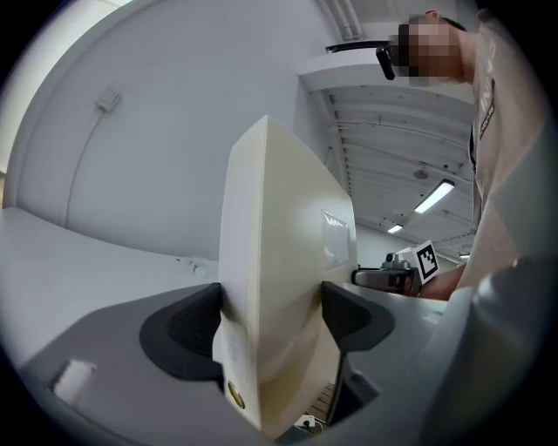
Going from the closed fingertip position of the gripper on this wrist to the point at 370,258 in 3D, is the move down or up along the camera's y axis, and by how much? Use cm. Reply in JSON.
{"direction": "down", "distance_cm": 132.6}

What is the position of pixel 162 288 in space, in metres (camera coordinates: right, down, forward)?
(-0.357, 0.207, 0.301)

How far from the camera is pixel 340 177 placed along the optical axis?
7.972 feet

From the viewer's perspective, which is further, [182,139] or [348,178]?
[348,178]

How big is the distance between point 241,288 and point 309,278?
0.047 metres

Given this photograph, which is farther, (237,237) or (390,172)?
(390,172)

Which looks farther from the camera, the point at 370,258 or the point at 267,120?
the point at 370,258

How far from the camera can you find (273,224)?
6.8 cm

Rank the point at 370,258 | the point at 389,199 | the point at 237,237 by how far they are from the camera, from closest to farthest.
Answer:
the point at 237,237
the point at 389,199
the point at 370,258

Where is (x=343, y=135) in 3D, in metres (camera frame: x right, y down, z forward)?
(0.982, -1.322, 1.680)

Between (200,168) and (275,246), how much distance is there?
68.1 centimetres

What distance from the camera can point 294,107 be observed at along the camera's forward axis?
0.946m

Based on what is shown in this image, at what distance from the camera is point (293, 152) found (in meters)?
0.088

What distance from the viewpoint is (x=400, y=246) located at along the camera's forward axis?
4.107 metres

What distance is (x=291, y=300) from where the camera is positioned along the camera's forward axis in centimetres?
7.1

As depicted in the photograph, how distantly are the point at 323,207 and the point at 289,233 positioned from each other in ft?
0.159

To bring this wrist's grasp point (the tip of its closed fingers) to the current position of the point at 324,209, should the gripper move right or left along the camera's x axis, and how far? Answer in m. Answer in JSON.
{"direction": "right", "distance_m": 0.031}

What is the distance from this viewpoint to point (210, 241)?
0.715m

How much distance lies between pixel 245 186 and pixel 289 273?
0.186 ft

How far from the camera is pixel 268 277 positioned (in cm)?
6.2

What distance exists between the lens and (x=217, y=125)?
549 millimetres

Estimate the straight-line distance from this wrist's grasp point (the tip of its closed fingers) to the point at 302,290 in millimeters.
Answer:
33

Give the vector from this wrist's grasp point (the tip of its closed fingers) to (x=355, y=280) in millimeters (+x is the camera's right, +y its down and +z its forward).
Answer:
(114, 41, 72)

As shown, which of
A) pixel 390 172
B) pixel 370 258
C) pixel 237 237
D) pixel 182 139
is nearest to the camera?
pixel 237 237

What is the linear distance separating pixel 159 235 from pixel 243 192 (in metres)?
0.662

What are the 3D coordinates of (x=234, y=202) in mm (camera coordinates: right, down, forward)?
(-28, -12, 80)

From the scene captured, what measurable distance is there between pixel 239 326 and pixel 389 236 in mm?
6078
